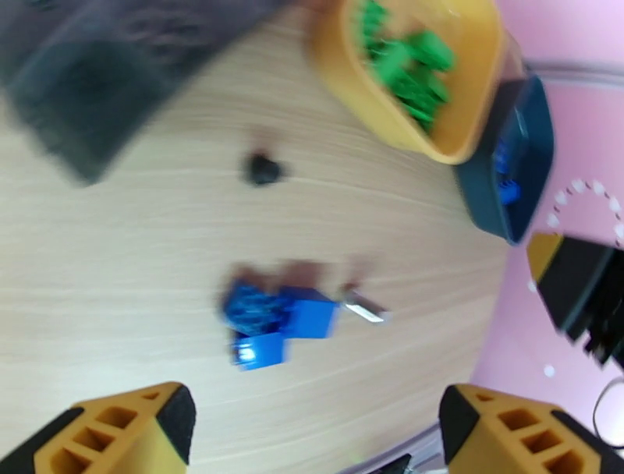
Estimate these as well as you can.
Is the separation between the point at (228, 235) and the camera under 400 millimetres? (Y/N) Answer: Y
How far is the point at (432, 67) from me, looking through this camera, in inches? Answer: 10 inches
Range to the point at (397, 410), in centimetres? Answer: 41 centimetres
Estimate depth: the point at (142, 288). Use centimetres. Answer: 20 centimetres
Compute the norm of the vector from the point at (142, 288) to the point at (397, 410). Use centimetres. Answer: 38 centimetres
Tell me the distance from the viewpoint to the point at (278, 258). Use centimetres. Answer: 25 centimetres
